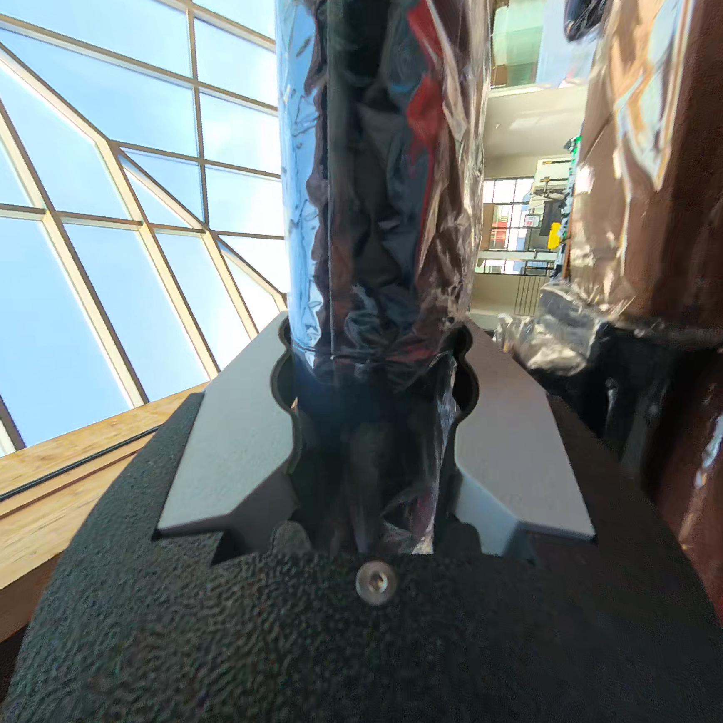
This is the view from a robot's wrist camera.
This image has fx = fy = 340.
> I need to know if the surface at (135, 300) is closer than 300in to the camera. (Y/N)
Y
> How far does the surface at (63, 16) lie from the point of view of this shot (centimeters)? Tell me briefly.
In this image, the depth of the surface at (63, 16) is roughly 329.2cm.
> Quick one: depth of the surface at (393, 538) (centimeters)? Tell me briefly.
The surface at (393, 538) has a depth from the camera of 11.5cm.
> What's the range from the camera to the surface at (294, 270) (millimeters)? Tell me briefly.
The surface at (294, 270) has a depth from the camera of 92mm.
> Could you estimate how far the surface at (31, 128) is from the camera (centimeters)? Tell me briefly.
The distance between the lens and the surface at (31, 128) is 318.7cm.
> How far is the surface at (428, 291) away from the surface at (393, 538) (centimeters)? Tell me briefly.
As the crow flies, the surface at (428, 291) to the surface at (393, 538) is 8.3cm.
